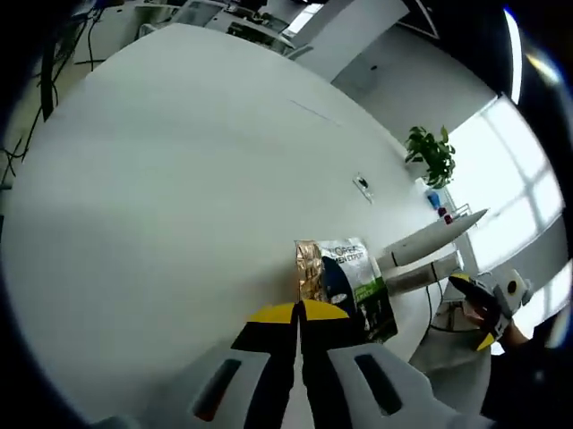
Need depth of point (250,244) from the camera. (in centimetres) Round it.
16 centimetres.
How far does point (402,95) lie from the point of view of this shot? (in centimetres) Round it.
209 centimetres.
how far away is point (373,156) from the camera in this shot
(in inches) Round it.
21 inches.
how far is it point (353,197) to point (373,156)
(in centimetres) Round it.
31 centimetres.
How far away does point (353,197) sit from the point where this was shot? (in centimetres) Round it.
31 centimetres.
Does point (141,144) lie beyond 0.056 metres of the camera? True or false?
True.
